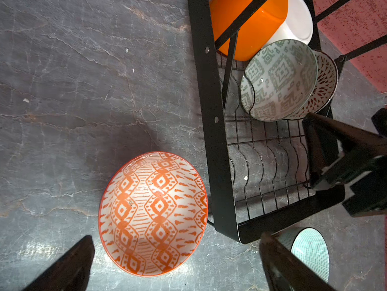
### Estimate the distance from the fingertips to the terracotta-patterned bowl located at (154, 213). (in cm) No need to be exact.
13 centimetres

